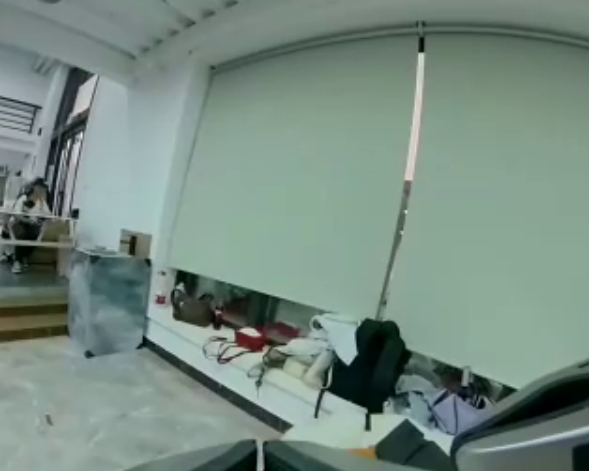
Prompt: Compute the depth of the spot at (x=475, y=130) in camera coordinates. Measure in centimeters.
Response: 139.8cm

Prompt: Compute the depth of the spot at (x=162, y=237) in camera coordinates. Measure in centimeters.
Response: 219.8cm

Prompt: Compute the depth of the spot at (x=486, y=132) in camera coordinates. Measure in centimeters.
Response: 137.0cm

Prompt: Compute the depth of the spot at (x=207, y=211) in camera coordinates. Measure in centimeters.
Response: 216.9cm

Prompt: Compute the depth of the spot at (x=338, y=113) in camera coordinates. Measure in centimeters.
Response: 178.5cm

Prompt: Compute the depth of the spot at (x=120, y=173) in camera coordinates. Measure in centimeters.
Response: 262.5cm

